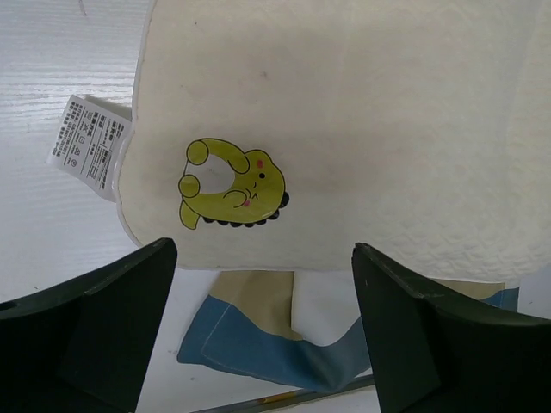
Q1. How far into the scene is the spot at [82, 118], counting from the camera?
1) 70.8 centimetres
2) 40.7 centimetres
3) 23.5 centimetres
4) 123.0 centimetres
A1. 3) 23.5 centimetres

Q2. Estimate the true distance between the small yellow emblem at [232, 183] and the white tag at [89, 145].
1) 10.4 centimetres
2) 7.0 centimetres
A2. 1) 10.4 centimetres

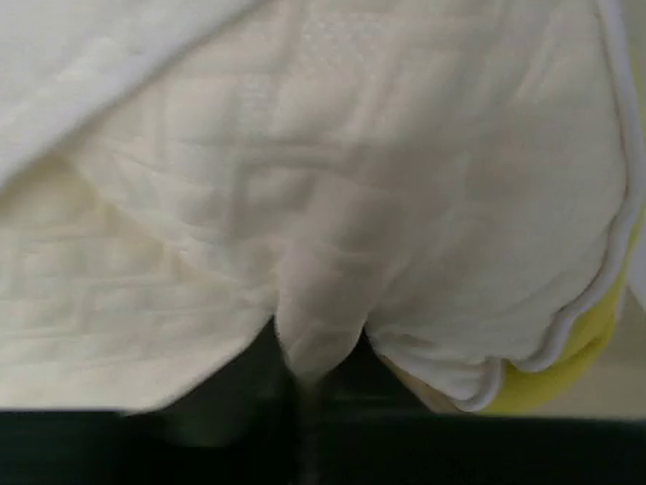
Q3. How far into the scene is the pillow at [427, 188], counting from the camera?
1) 18.0 centimetres
2) 9.0 centimetres
A3. 2) 9.0 centimetres

Q4. Estimate the true distance between the spot at [633, 478] and the pillow at [427, 188].
1) 6.3 centimetres
2) 11.3 centimetres
A4. 1) 6.3 centimetres

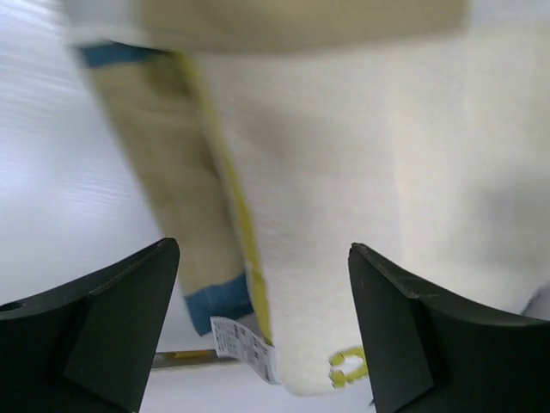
Q5. How far into the scene is the spot at [183, 302], counting from the camera?
1) 14.3 centimetres
2) 29.7 centimetres
3) 61.6 centimetres
4) 127.7 centimetres
A5. 2) 29.7 centimetres

Q6. Estimate the true distance between the spot at [82, 356] and the spot at [158, 243].
1) 12.5 centimetres
2) 6.2 centimetres
A6. 2) 6.2 centimetres

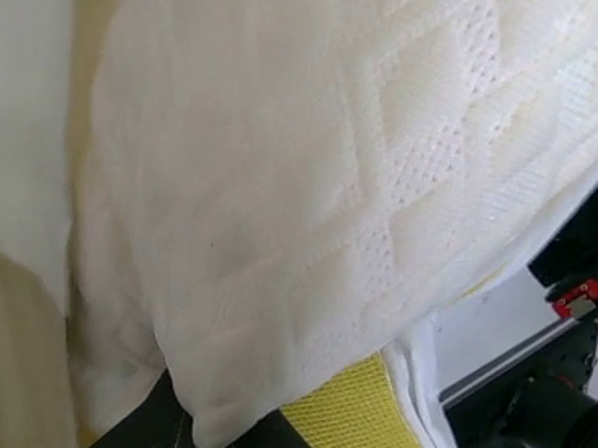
Q7. How far into the scene is the soft cream-yellow quilted pillow at [373, 144], counting from the camera?
1) 4.8 centimetres
2) 9.1 centimetres
A7. 2) 9.1 centimetres

Q8. Estimate the true distance between the spot at [371, 125] and the spot at [223, 322].
1) 3.9 centimetres
2) 2.6 centimetres
A8. 1) 3.9 centimetres

